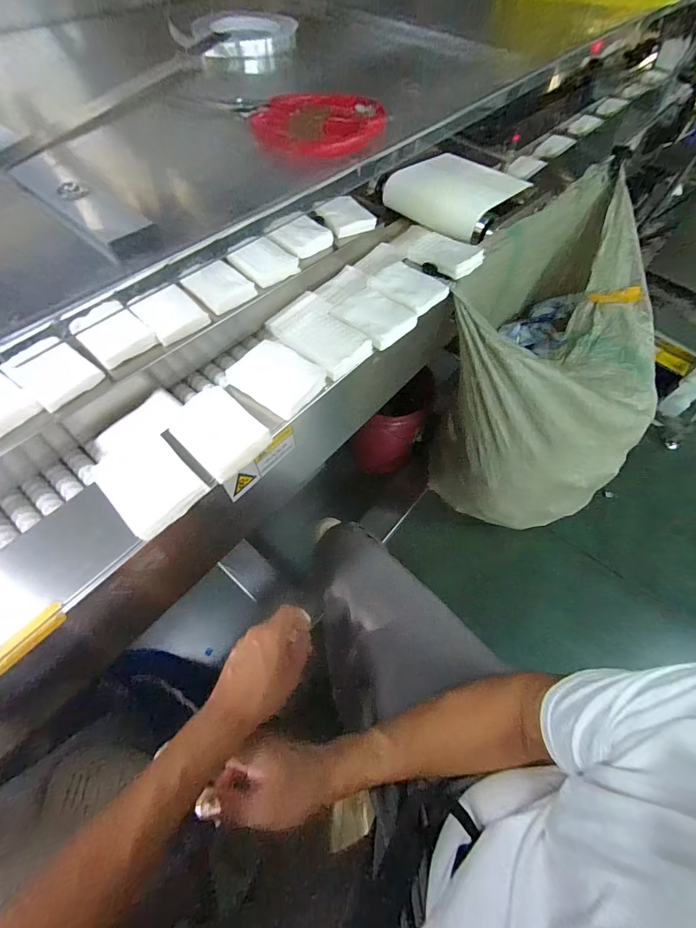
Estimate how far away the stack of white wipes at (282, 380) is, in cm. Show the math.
Opposite edges: (242, 356), (312, 402)
Physical size ≈ 10.1 cm
Size in pixels = √((312 - 242)² + (402 - 356)²) = 84 px
Focal length ≈ 370 px
Distance from the camera = focal length · physical size / size in pixels = 370 · 10.1 / 84 = 44.5 cm
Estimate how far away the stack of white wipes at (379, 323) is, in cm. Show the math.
Opposite edges: (348, 297), (401, 338)
Physical size ≈ 9.3 cm
Size in pixels = √((401 - 348)² + (338 - 297)²) = 67 px
Distance from the camera = focal length · physical size / size in pixels = 370 · 9.3 / 67 = 51.4 cm
